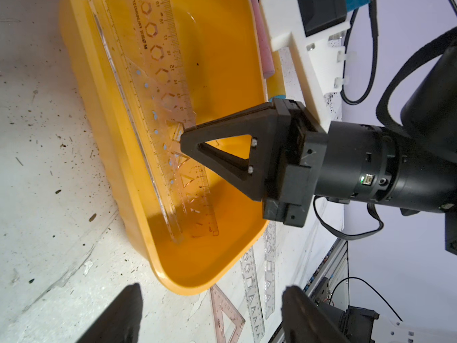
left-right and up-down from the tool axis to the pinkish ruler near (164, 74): 4.7 centimetres left / 6.6 centimetres up
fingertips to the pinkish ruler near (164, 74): 17.9 centimetres
